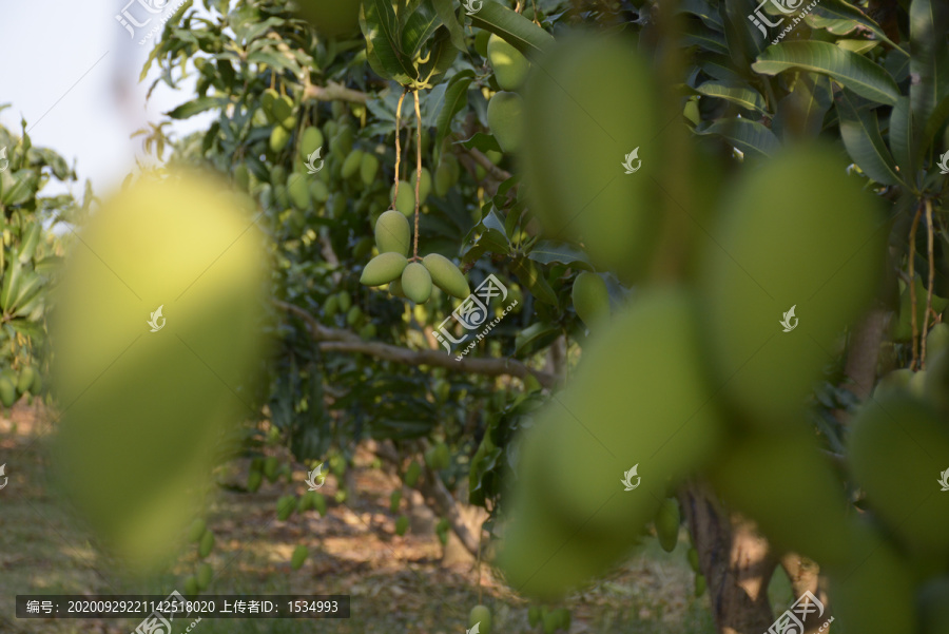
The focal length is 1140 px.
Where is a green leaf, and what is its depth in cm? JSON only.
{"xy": [831, 66], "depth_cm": 180.6}
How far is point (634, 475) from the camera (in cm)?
143.7
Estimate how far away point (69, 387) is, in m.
1.509
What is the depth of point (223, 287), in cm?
150.6
